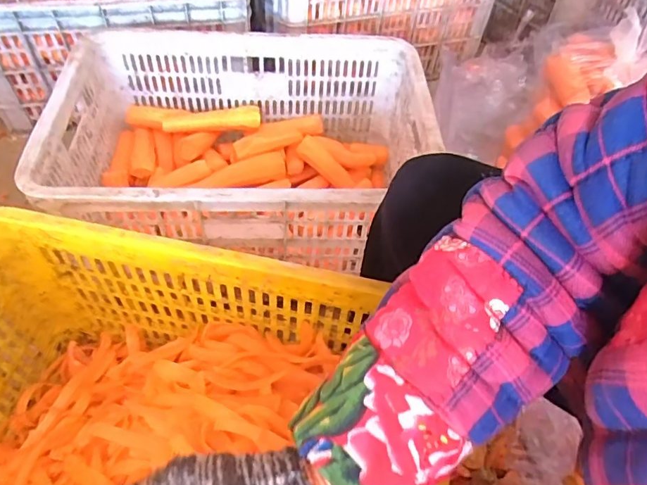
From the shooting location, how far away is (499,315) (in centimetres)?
25.8

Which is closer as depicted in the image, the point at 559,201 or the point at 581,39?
the point at 559,201

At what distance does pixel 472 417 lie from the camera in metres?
0.249

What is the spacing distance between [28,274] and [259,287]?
297 mm

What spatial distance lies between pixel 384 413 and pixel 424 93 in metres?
0.598

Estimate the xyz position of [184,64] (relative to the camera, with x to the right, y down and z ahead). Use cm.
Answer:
(-22.9, -29.4, 83.0)

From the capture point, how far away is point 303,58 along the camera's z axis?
0.833 m

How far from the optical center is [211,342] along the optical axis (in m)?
0.593

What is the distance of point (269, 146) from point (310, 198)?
0.988ft

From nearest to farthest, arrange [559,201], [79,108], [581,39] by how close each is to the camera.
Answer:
[559,201] < [79,108] < [581,39]

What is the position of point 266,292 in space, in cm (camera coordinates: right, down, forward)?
(-6.3, 5.5, 54.9)

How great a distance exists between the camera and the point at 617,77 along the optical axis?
79.9 cm

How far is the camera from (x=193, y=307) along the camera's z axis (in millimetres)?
614

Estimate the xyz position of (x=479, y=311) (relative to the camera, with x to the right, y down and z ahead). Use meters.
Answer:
(0.080, 0.036, 0.255)

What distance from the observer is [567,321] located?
0.261 meters

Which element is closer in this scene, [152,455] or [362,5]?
[152,455]

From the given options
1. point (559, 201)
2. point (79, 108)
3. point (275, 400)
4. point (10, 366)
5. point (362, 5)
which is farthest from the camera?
point (362, 5)

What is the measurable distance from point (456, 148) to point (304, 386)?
21.52 inches

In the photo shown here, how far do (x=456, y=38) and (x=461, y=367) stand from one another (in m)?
1.086

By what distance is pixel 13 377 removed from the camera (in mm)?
643

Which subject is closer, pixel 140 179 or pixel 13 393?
pixel 13 393

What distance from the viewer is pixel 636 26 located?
78.9cm

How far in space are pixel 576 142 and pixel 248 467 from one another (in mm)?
224
